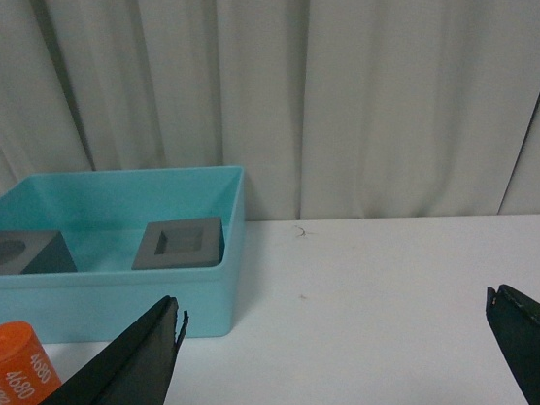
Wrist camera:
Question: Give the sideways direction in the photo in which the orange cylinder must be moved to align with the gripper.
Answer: Right

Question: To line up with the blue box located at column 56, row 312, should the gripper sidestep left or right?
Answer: Left

